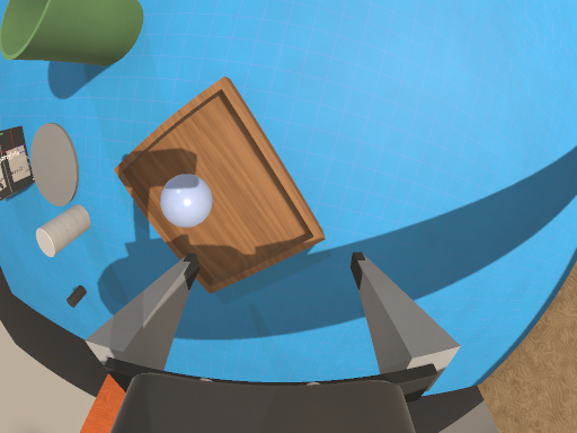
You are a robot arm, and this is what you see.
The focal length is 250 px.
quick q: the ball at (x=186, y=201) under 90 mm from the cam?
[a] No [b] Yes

[a]

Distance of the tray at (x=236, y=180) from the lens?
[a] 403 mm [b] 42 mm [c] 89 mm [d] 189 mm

[d]

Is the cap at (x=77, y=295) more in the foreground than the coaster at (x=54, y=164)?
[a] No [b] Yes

[a]

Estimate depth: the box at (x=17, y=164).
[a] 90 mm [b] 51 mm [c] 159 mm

[c]

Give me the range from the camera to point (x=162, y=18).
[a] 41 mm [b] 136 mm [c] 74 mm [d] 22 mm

[b]

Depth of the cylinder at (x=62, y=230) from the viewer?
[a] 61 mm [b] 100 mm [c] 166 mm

[c]

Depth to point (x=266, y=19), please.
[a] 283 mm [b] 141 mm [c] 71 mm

[b]

